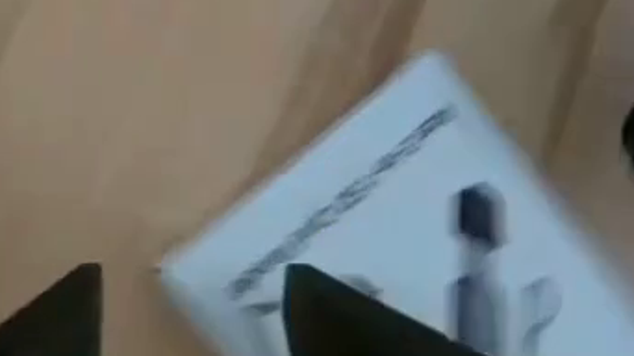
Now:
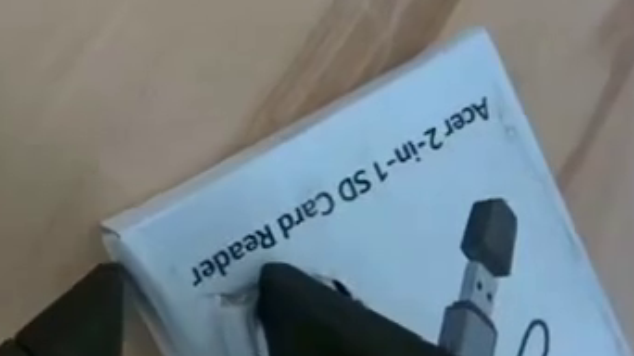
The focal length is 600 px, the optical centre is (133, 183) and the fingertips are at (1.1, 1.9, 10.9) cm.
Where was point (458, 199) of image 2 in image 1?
[443, 190]
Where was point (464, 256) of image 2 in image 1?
[456, 240]
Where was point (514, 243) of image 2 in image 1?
[505, 218]
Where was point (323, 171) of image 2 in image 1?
[321, 190]
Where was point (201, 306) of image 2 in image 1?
[240, 317]
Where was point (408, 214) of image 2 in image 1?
[401, 211]
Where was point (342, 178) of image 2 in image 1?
[339, 192]
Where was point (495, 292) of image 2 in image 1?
[496, 262]
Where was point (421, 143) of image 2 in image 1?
[400, 151]
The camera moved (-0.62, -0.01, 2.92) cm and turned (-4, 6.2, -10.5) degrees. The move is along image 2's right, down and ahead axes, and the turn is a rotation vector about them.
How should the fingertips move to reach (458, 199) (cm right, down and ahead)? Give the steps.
Same point in image 1: (443, 190)
Lens distortion: small
Without the rotation = (443, 190) rotated by (4, -6.2, 10.5) degrees = (362, 197)
Parallax in x = 362 - 458 = -96 px
Pixels from centre = 362 - 133 = 229 px
Depth = (focal length · move right - pixels from centre · move ahead) / parallax = (600 · (-0.62) - 229 · 2.92) / (-96) = (-372 - 668.68) / (-96) = -1040.68 / (-96) = 10.8 cm
Right of the camera = (x - centre x) · depth / focal length = (458 - 133) · 10.8 / 600 = 5.9 cm
Down from the camera = (y - centre y) · depth / focal length = (199 - 183) · 10.8 / 600 = 0.3 cm
From the fingertips = (right, down, depth) - fingertips = (5.9, 0.3, 10.8) - (1.1, 1.9, 10.9) = (4.8, -1.6, -0.1) cm
Between the fingers? maybe
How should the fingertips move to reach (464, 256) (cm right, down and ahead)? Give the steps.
Same point in image 1: (456, 240)
Lens distortion: small
Without the rotation = (456, 240) rotated by (4, -6.2, 10.5) degrees = (364, 245)
Parallax in x = 364 - 464 = -100 px
Pixels from centre = 364 - 133 = 231 px
Depth = (focal length · move right - pixels from centre · move ahead) / parallax = (600 · (-0.62) - 231 · 2.92) / (-100) = (-372 - 674.52) / (-100) = -1046.52 / (-100) = 10.5 cm
Right of the camera = (x - centre x) · depth / focal length = (464 - 133) · 10.5 / 600 = 5.8 cm
Down from the camera = (y - centre y) · depth / focal length = (256 - 183) · 10.5 / 600 = 1.3 cm
From the fingertips = (right, down, depth) - fingertips = (5.8, 1.3, 10.5) - (1.1, 1.9, 10.9) = (4.7, -0.6, -0.4) cm
Between the fingers? maybe
